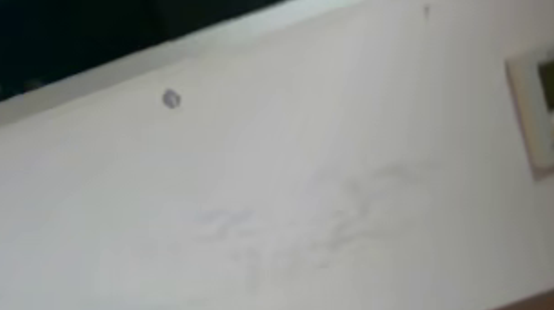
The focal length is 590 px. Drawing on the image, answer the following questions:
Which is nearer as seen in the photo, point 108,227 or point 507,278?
point 108,227

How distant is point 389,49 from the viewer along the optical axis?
621mm

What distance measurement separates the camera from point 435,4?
0.620 meters

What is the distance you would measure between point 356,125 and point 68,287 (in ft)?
1.161

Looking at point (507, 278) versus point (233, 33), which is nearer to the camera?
point (233, 33)

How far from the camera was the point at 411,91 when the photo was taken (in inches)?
24.66

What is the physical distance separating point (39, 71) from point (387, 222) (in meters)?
0.399

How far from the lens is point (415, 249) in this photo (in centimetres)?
64.5

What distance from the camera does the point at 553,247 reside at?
0.659 m

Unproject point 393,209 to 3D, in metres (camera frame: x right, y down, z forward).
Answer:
(0.124, 0.059, 0.638)

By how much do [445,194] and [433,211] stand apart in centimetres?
2.2

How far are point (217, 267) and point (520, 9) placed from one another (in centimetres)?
41.7

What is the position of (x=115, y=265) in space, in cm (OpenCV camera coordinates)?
(-17.4, 11.9, 62.1)

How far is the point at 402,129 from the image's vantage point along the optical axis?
24.79 inches

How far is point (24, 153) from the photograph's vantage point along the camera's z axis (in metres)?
0.601

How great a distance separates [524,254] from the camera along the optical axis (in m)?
0.657

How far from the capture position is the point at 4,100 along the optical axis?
1.966ft

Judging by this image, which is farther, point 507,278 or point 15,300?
point 507,278

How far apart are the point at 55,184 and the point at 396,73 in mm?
374

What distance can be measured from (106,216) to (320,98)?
0.257 metres

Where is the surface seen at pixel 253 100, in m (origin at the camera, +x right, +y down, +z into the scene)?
(-0.025, -0.055, 0.614)
